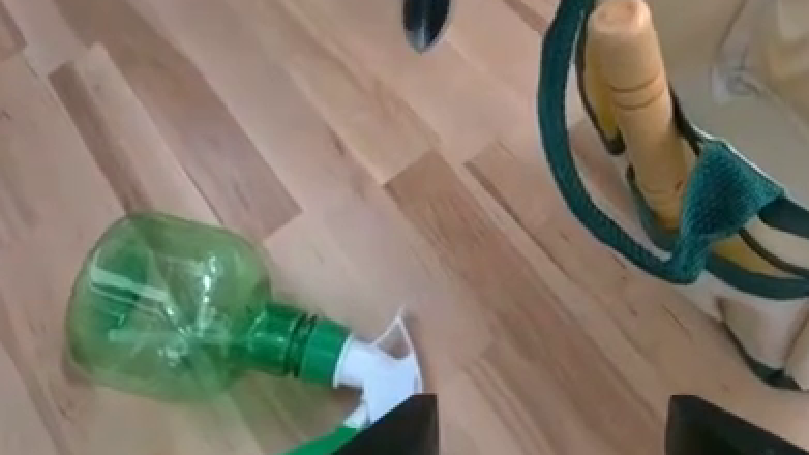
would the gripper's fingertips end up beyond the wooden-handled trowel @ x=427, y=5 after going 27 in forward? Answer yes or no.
yes
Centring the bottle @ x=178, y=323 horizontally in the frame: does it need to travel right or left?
right
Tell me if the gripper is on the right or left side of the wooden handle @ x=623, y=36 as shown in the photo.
left
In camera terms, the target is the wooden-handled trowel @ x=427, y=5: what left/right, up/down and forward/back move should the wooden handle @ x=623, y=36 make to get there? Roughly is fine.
3 in to the left, 5 in up, 10 in forward
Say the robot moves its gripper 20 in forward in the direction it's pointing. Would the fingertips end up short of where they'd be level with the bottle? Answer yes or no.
no
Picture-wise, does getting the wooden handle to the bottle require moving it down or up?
down
